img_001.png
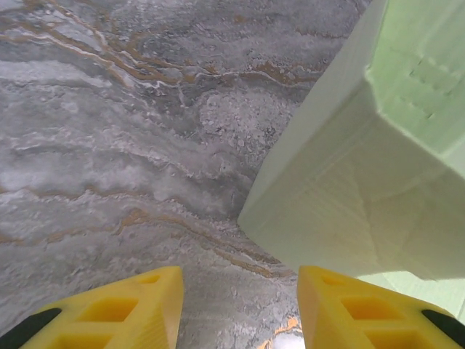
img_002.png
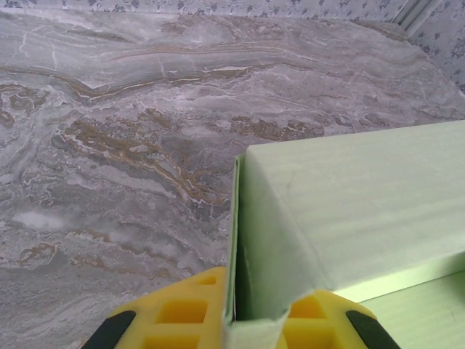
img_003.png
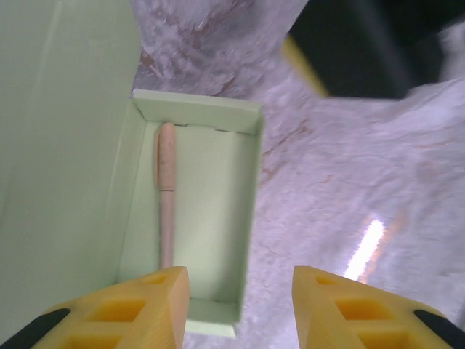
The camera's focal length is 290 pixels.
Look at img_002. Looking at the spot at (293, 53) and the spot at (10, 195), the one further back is the spot at (293, 53).
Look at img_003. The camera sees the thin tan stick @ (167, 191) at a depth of 237 mm.
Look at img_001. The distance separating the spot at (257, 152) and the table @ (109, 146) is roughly 73 mm.
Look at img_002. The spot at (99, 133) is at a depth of 259 mm.
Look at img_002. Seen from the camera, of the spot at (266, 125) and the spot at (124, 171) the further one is the spot at (266, 125).
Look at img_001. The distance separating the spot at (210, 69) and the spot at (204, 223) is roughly 87 mm.
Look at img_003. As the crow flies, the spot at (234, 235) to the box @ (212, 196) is 38 mm.
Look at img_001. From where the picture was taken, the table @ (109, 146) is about 126 mm away.
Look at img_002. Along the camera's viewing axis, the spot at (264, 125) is 327 mm out.
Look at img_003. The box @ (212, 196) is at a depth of 243 mm.
